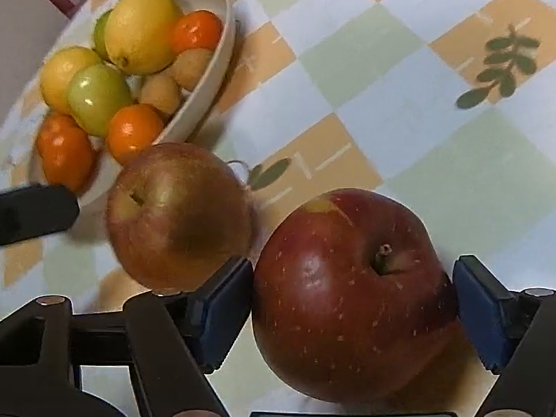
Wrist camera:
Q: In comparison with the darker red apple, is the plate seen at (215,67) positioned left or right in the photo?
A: left
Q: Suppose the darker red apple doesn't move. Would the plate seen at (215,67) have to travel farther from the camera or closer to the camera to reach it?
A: closer
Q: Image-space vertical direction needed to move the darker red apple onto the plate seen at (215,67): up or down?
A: up
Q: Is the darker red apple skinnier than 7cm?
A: Yes
